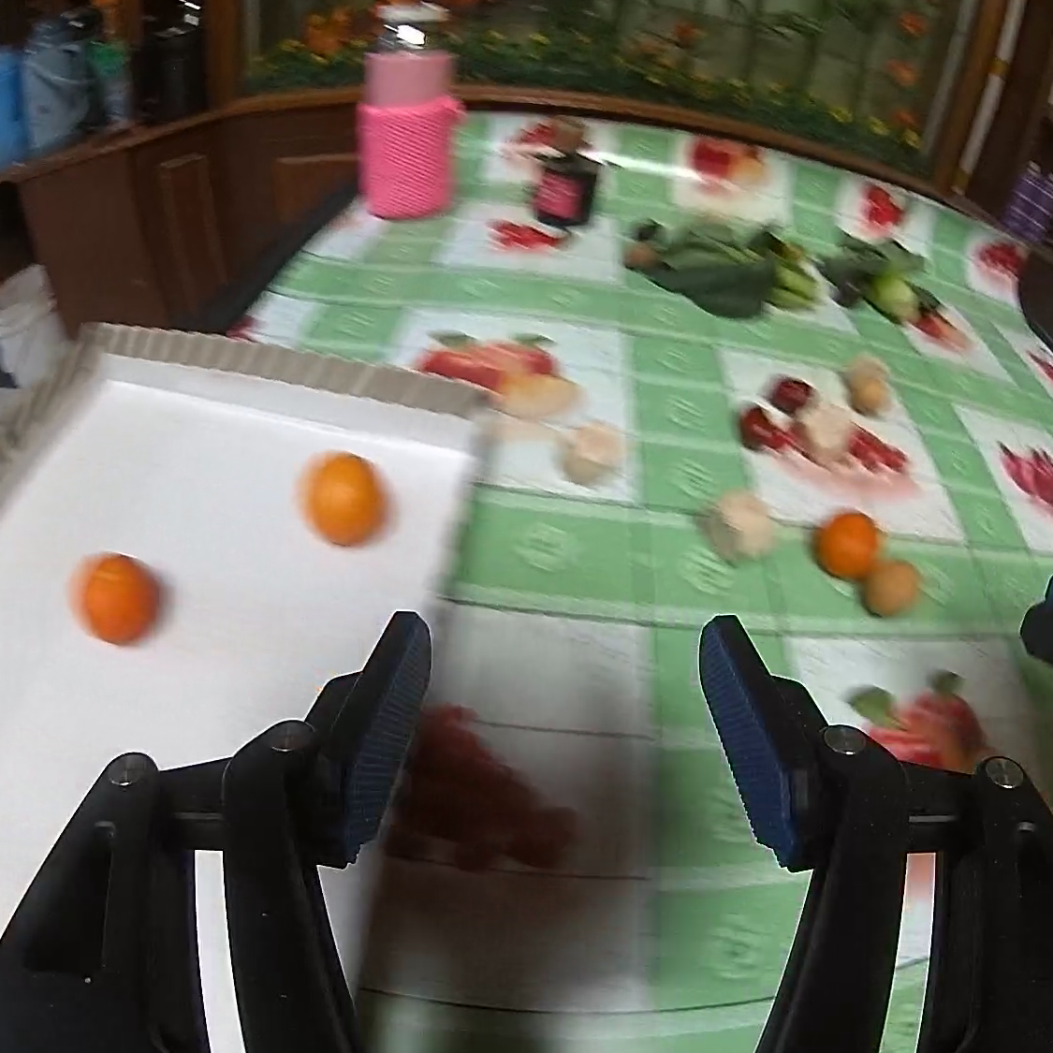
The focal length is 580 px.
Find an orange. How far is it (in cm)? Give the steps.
Location: (343, 497)
Edge pixels: (323, 457), (365, 541)
Apparent span = √((365 - 323)² + (541 - 457)²) = 94 px
Physical span ≈ 3.5 cm
Distance from the camera = focal length · physical span / apparent span = 580 · 3.5 / 94 = 21.6 cm
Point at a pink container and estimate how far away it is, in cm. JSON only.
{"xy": [401, 142], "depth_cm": 38.3}
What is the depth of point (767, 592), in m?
0.230
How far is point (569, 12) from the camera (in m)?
0.945
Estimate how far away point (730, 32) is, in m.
0.976
